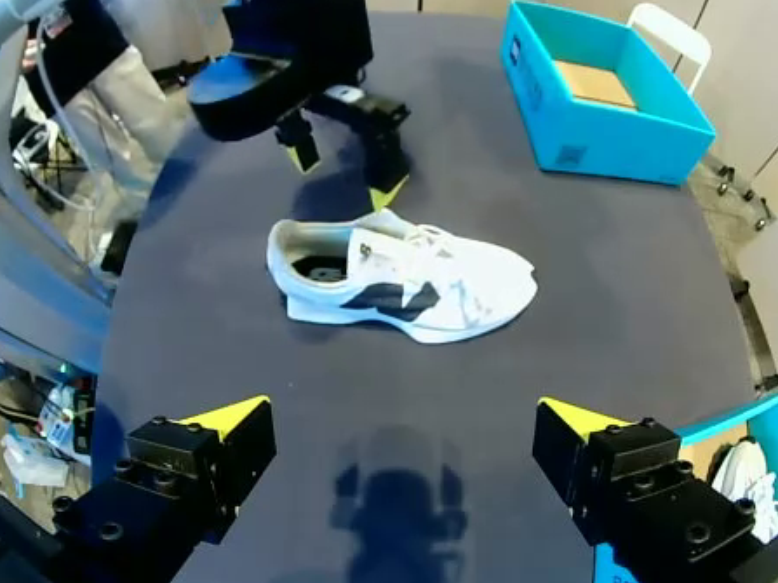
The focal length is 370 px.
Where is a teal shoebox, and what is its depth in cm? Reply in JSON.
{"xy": [653, 143], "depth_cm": 44.7}
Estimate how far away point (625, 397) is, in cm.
37.2
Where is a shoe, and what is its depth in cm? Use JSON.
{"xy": [429, 282], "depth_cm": 35.6}
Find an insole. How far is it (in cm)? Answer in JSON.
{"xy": [321, 268], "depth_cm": 40.2}
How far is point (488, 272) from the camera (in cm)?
38.1
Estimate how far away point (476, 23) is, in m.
0.768
